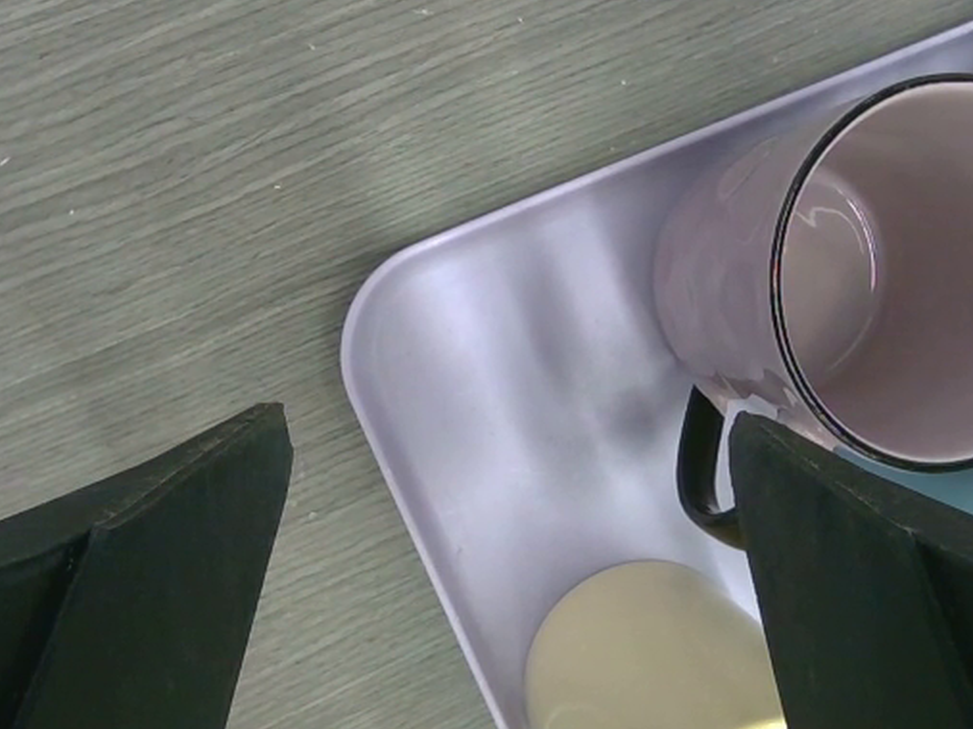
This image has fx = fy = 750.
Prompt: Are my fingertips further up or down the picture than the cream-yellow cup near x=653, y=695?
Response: Up

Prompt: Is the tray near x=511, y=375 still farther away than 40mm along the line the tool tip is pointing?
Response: Yes

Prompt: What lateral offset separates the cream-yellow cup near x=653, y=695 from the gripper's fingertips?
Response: Right 3.5cm

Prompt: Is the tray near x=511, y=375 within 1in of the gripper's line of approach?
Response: No

